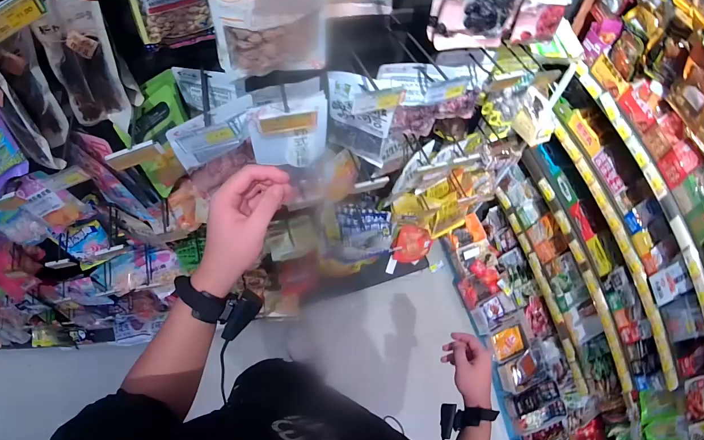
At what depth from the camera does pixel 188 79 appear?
1.861ft

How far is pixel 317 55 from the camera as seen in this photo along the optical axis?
497 mm

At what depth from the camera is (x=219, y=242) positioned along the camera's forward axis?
0.379 meters

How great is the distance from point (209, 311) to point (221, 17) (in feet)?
1.204

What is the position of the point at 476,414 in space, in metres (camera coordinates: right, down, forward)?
(0.222, 0.345, 0.516)

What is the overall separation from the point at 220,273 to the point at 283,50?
0.322 metres

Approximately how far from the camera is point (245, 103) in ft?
1.737

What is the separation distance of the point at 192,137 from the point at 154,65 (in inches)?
8.74

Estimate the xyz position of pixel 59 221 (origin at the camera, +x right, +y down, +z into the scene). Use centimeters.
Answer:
(-63.6, 2.4, 56.5)

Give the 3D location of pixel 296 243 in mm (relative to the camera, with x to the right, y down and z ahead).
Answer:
(-170, 73, 1074)

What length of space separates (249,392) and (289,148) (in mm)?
515

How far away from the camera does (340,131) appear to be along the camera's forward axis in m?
0.721

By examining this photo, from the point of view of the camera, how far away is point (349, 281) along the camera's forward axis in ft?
5.458

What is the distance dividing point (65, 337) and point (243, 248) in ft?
5.529

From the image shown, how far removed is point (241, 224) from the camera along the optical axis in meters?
0.375

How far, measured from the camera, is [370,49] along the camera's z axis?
0.698 meters

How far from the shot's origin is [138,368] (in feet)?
1.127
